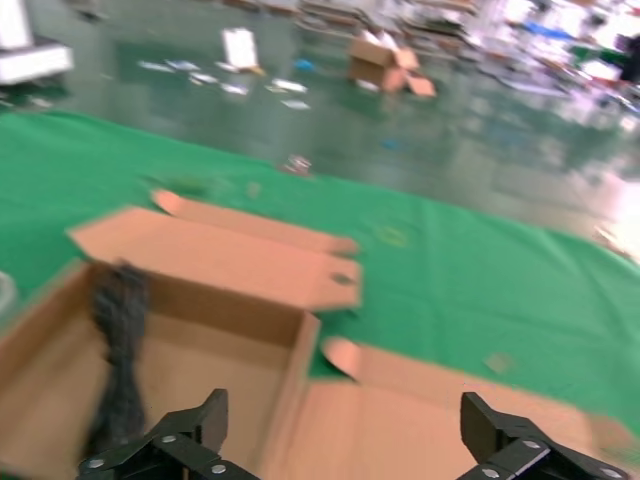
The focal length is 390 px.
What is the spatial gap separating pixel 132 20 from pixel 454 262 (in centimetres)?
607.6

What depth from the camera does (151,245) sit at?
1.509ft

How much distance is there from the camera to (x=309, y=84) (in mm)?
4166

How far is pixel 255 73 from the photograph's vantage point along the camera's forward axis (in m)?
4.20

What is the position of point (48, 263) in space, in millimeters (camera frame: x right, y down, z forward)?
(-318, 24, 450)

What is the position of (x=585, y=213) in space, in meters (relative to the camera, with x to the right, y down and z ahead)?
(1.929, -0.213, 2.842)

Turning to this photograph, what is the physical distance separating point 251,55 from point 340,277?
4.03m

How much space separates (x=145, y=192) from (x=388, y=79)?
392.7 centimetres

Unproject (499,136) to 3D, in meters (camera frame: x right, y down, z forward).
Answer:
(1.808, -1.081, 3.972)

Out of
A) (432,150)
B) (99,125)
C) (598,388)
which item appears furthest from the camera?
(432,150)

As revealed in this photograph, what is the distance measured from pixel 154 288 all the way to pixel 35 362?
11.7cm

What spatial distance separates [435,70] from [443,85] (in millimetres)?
676

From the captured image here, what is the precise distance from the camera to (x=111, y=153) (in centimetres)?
68.4

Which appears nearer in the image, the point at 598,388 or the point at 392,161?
the point at 598,388

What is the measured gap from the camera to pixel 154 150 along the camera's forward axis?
71.8 cm

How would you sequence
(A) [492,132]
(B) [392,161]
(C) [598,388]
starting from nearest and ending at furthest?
(C) [598,388], (B) [392,161], (A) [492,132]

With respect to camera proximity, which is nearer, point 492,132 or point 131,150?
point 131,150

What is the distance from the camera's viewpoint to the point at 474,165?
3214 mm

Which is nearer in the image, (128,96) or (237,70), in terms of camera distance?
(128,96)

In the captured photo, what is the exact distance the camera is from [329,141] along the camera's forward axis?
10.081 ft

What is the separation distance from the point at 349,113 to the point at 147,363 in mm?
3620

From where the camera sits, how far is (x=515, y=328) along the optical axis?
1.623 ft

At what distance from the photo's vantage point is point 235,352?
1.303 feet
